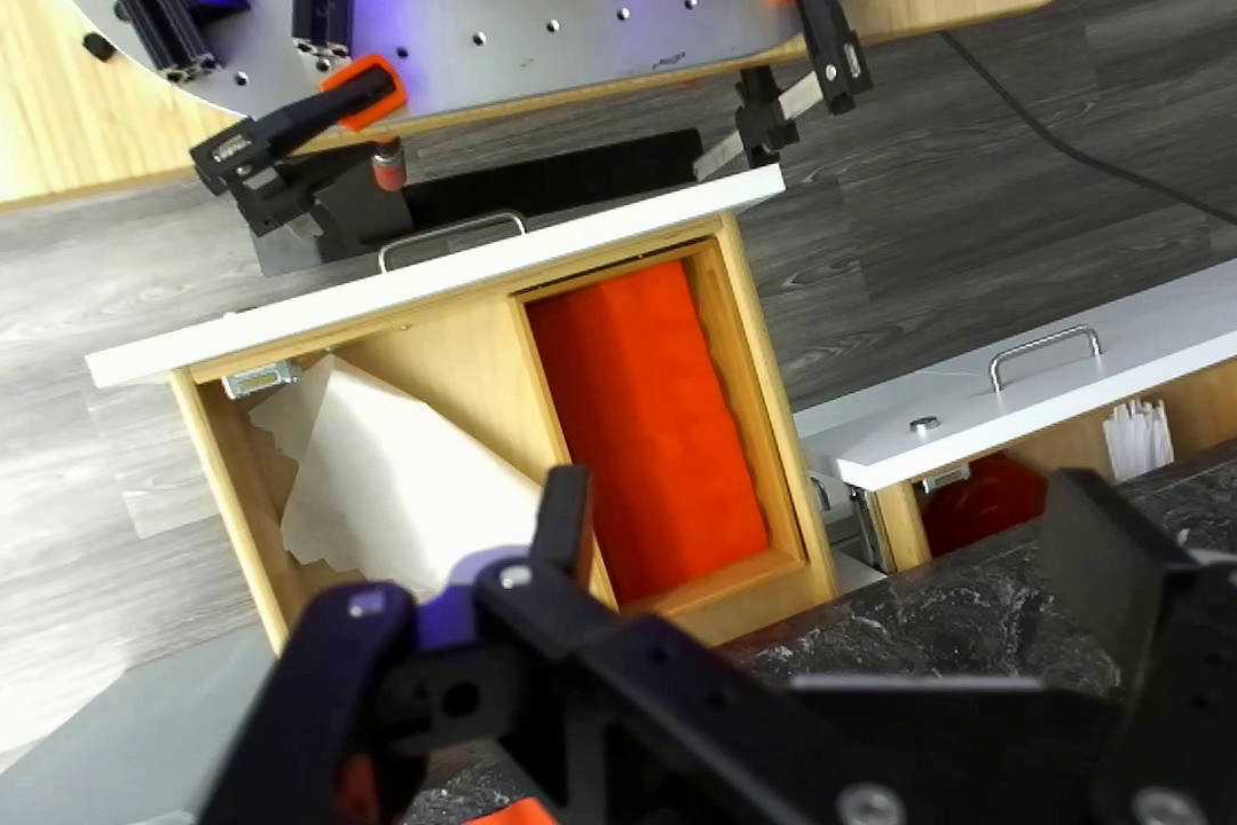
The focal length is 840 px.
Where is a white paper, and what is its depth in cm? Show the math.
Location: (411, 500)
Edge pixels: (340, 569), (428, 407)
Span in pixels = sqrt((428 - 340)^2 + (569 - 407)^2) = 184 px
Real span: about 13.5 cm
Depth = focal length * real span / span in pixels = 840 * 13.5 / 184 = 61.6 cm
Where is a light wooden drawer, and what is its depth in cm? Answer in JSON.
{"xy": [426, 324], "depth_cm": 61.5}
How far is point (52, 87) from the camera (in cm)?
45.1
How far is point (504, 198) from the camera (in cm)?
126.9
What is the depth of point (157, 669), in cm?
119.9
